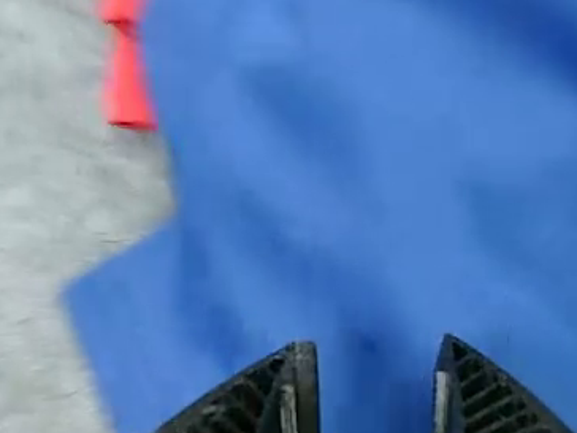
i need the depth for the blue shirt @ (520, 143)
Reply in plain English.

Roughly 16.9 cm from the viewpoint.

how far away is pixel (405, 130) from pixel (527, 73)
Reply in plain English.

Looks like 3.2 cm.

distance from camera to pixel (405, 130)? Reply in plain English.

The depth is 17.3 cm.

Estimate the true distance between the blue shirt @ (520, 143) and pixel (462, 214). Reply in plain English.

Around 2.2 cm, point to point.

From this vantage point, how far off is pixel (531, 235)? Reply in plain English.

Somewhere near 16.8 cm.

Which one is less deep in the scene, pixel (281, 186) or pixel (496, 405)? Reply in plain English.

Pixel (496, 405) is the nearer one.

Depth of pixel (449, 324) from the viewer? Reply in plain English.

That's 16.6 cm.

